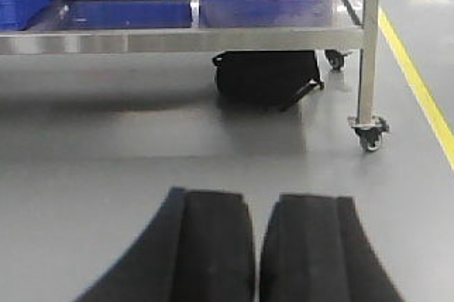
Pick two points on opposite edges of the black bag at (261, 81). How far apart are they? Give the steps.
Actual size ~ 36.8 cm
Edge pixels: (216, 81), (320, 81)
Apparent size = 320 - 216 = 104 px
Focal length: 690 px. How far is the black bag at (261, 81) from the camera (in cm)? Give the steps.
Distance = focal length * actual size / apparent size = 690 * 36.8 / 104 = 244.2 cm
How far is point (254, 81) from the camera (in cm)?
231.4
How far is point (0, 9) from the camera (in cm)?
194.7
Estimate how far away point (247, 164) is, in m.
1.992
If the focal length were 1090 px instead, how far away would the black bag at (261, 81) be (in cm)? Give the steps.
Distance = focal length * actual size / apparent size = 1090 * 36.8 / 104 = 385.7 cm
